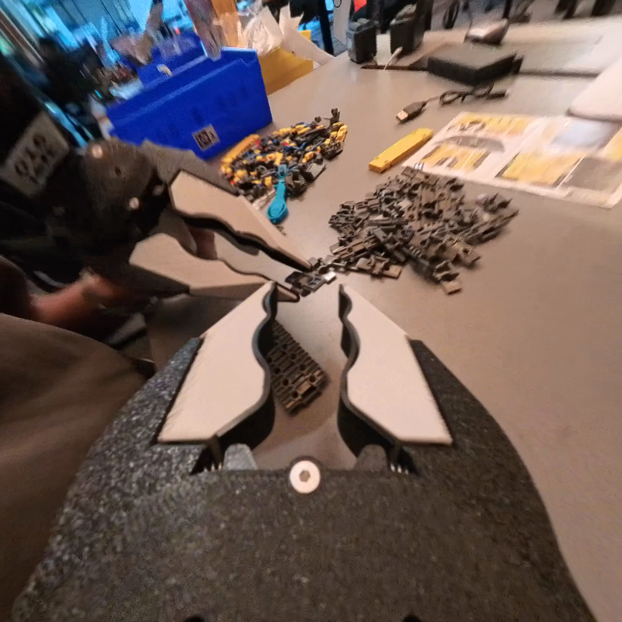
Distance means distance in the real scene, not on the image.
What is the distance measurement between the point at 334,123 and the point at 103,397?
0.471m

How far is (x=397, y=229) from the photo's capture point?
9.47 inches

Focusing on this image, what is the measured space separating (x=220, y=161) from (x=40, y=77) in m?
3.766

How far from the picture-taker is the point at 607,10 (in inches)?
47.27

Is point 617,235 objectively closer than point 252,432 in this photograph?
No

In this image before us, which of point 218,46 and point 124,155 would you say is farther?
point 218,46

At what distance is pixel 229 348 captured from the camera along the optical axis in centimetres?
9.0

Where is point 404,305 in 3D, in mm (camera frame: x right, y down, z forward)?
(74, -4, 206)

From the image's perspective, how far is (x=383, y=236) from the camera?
0.234 metres

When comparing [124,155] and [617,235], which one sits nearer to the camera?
[124,155]

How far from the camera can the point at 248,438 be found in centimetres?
6.9

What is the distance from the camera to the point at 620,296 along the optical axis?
0.166 m

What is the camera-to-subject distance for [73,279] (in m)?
1.150

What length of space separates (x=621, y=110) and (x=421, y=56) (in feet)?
1.289

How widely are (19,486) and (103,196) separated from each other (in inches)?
6.23

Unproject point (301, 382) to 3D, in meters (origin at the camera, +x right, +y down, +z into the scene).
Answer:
(-0.007, 0.051, 0.186)

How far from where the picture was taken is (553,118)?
286mm

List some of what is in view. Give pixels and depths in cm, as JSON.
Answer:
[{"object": "blue bin", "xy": [191, 104], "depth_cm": 43.7}]
